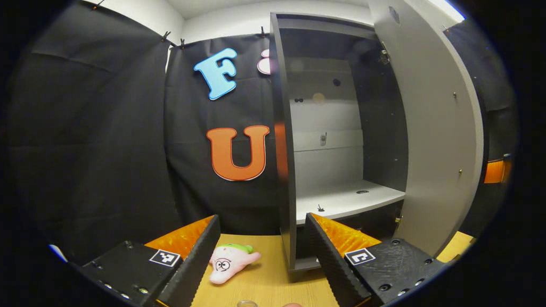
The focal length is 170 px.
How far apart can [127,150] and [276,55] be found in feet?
2.351

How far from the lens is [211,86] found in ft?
2.522

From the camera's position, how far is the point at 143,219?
1.859 feet

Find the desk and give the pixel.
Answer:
(273, 284)

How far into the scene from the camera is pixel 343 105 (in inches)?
22.84

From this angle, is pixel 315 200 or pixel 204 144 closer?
pixel 315 200

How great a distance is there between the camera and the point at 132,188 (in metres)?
0.548

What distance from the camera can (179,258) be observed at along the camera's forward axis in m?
0.068

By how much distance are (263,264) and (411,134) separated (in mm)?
669

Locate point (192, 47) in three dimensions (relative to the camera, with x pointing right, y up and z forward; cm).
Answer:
(-49.4, 73.2, 76.5)

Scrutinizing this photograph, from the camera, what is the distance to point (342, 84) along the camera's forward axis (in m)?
0.577

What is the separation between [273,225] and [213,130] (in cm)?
59.4

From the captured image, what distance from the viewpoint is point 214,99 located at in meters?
0.770

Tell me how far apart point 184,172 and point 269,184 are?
1.401ft

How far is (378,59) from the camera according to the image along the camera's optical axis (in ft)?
1.244

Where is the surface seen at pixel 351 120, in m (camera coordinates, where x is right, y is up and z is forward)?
(0.296, 0.136, 0.582)

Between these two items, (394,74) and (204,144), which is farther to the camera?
(204,144)
